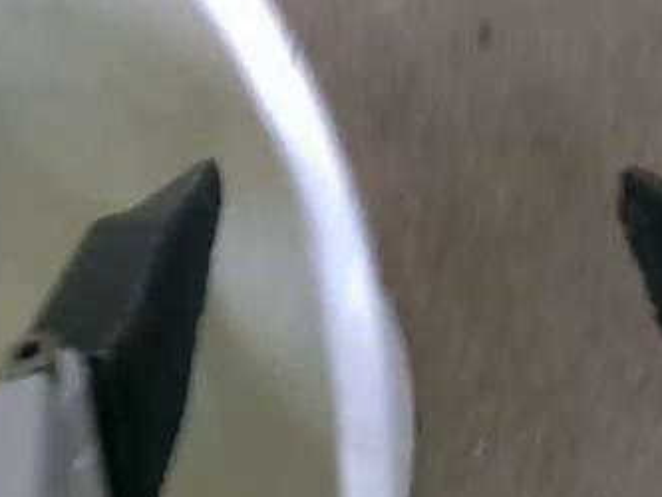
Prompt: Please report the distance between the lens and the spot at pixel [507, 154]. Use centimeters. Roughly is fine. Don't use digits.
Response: Thirty-eight centimetres

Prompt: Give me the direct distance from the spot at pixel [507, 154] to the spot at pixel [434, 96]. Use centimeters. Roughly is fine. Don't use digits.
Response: Five centimetres

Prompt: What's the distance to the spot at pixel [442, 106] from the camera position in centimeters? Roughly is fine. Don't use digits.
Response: Thirty-nine centimetres

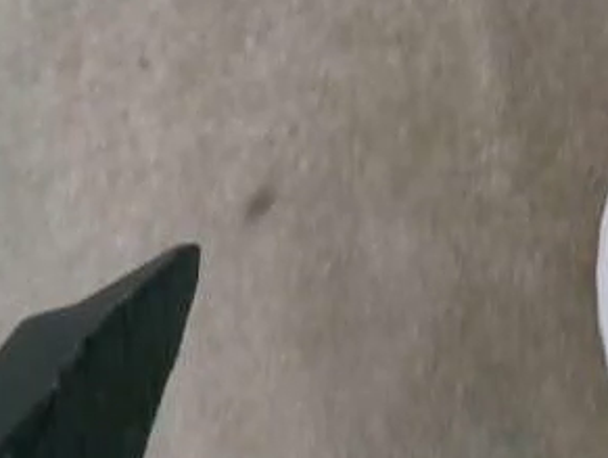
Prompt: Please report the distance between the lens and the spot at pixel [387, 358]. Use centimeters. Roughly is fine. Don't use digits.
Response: Thirty-five centimetres

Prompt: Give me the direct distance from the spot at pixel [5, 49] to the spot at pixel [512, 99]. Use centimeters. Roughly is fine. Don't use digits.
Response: Thirty-one centimetres

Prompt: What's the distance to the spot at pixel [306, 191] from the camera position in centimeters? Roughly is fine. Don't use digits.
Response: Thirty-eight centimetres

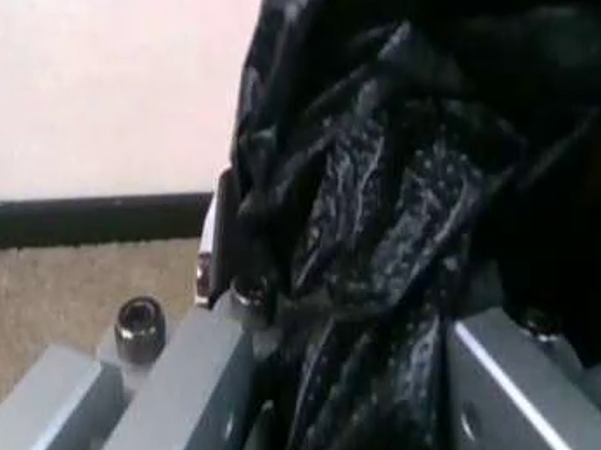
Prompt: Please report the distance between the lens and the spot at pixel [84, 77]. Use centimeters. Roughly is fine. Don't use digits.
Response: Fifty centimetres

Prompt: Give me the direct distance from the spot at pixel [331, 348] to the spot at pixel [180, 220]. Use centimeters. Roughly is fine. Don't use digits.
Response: Fifty-nine centimetres

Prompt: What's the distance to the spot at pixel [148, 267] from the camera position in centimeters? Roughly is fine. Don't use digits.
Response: Sixty-four centimetres

